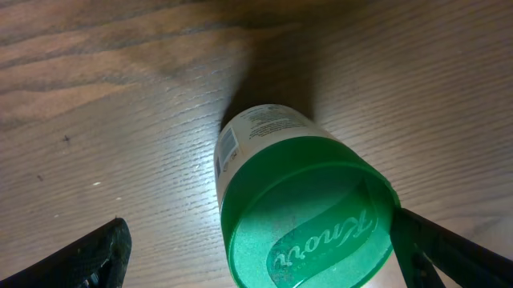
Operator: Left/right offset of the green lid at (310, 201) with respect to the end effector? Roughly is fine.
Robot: 0.02 meters right
